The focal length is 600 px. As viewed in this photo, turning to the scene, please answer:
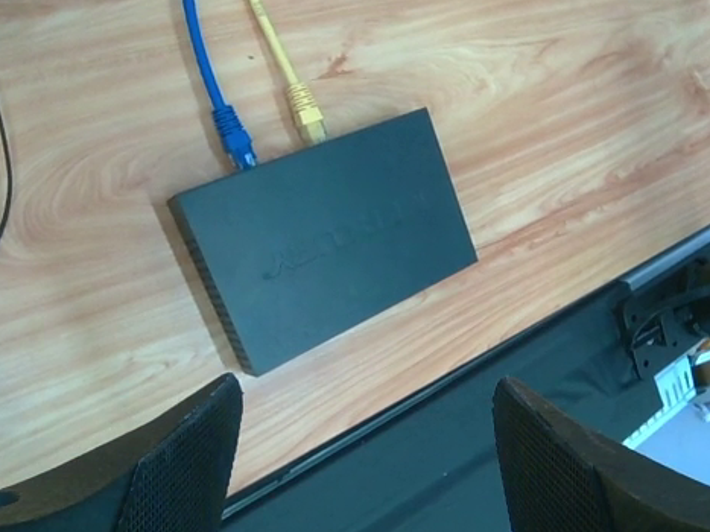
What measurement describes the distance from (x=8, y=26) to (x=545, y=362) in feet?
1.23

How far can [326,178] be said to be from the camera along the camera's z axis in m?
0.33

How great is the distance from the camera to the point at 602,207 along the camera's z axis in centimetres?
46.2

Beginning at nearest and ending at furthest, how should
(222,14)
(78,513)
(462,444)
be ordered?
1. (78,513)
2. (222,14)
3. (462,444)

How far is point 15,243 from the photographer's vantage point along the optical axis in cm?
27.7

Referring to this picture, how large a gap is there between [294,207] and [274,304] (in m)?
0.05

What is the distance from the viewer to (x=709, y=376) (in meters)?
0.52

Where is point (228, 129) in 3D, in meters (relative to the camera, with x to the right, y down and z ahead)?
(-0.064, -0.069, 0.310)

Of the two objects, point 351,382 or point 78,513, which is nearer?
point 78,513

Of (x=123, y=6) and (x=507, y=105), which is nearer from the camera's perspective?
(x=123, y=6)

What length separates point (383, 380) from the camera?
0.36 metres

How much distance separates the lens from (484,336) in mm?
404

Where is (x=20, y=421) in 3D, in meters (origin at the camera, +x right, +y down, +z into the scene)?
(-0.156, 0.073, 0.274)

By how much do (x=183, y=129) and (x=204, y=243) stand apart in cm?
6.6

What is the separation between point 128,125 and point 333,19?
0.14 metres

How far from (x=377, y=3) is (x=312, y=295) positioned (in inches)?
7.40

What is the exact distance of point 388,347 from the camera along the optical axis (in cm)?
36.7

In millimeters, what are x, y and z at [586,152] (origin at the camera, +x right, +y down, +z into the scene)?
(177, -86, 455)

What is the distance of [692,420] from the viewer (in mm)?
502

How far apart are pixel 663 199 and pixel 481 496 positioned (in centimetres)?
29.6

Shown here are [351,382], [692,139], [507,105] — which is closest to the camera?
[351,382]

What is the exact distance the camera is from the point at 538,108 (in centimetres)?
43.3
